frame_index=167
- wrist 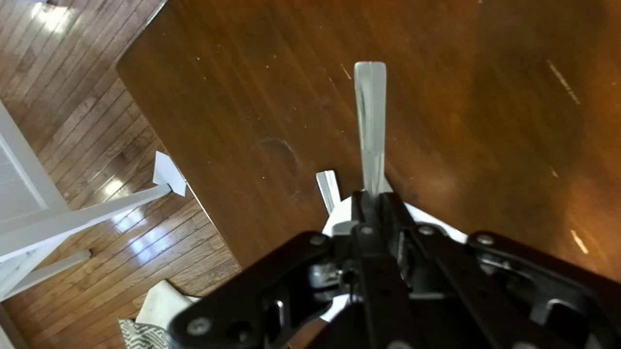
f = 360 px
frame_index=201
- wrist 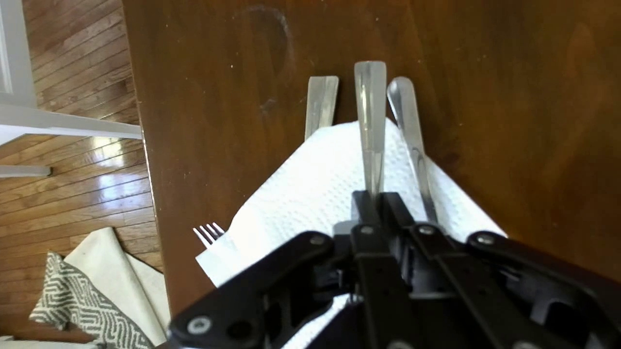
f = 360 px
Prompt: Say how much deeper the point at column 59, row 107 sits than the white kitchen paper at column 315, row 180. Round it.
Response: 135 centimeters

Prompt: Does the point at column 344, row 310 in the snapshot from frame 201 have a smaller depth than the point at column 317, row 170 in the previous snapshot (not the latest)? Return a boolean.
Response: True

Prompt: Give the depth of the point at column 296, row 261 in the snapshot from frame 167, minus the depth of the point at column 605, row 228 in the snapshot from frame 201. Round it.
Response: -5 centimeters

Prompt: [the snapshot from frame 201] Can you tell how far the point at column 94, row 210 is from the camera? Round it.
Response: 144 centimeters

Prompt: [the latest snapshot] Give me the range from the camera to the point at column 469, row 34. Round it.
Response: 17 centimeters

